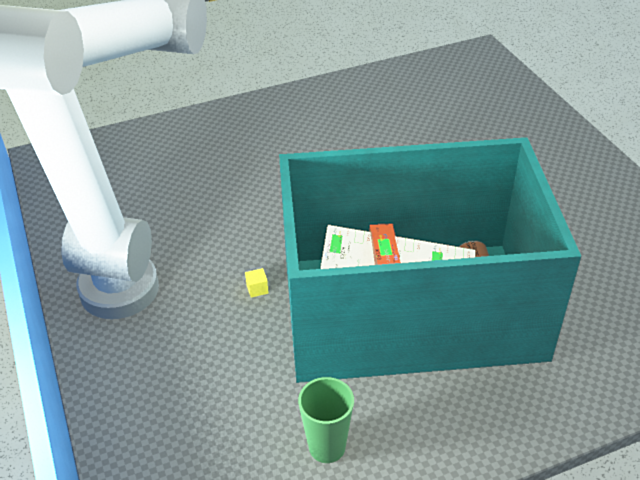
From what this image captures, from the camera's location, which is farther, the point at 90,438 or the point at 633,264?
the point at 633,264

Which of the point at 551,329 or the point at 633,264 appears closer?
the point at 551,329

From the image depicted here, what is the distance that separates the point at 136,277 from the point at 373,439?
43.7 centimetres

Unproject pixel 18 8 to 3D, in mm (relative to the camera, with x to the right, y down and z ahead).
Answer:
(-344, -264, 937)

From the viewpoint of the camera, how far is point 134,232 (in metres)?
1.23

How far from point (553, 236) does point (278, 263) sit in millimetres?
465

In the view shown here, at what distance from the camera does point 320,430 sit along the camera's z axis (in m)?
1.03

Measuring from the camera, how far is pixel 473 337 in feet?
3.81

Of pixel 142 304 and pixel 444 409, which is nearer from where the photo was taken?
pixel 444 409

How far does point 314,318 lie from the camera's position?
1105 mm

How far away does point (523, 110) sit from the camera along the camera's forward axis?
1.69 meters

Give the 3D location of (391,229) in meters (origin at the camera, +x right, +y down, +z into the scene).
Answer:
(0.112, -0.016, 1.292)

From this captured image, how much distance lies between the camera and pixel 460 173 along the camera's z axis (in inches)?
50.25

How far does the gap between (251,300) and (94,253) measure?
10.12 inches

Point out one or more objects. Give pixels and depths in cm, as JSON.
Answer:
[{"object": "block", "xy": [256, 283], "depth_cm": 130.5}]

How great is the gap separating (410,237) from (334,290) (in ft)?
1.07

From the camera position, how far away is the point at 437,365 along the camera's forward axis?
3.938 feet

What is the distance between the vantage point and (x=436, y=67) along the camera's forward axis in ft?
5.95
